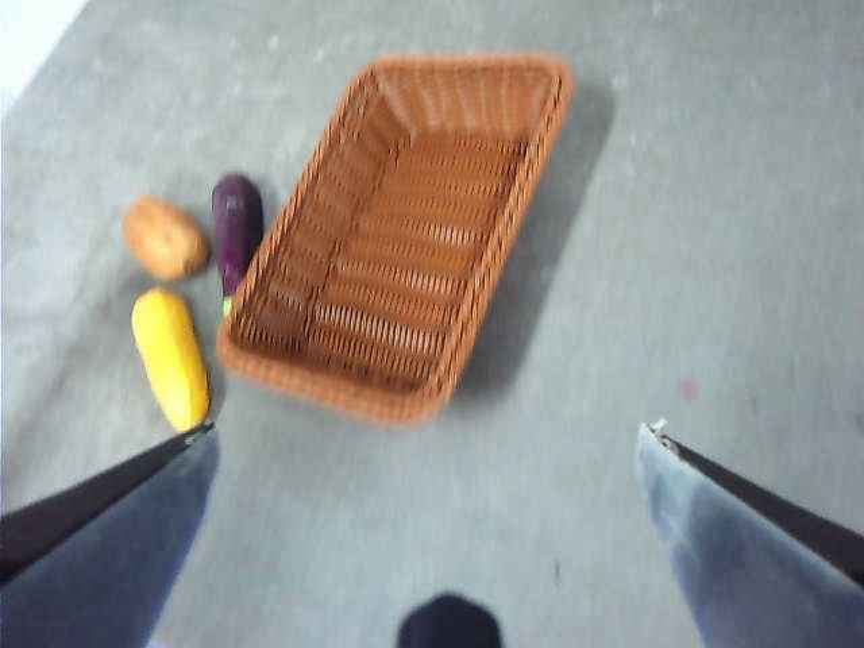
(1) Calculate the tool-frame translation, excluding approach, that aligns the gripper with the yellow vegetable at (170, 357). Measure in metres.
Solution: 0.219 metres left / 0.132 metres down
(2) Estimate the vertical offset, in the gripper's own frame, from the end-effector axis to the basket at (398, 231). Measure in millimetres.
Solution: 39 millimetres down
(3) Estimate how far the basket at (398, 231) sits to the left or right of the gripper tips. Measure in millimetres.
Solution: 35 millimetres left
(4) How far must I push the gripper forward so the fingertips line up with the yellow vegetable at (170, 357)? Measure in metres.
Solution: 0.335 metres
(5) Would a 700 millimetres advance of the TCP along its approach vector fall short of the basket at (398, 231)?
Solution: no
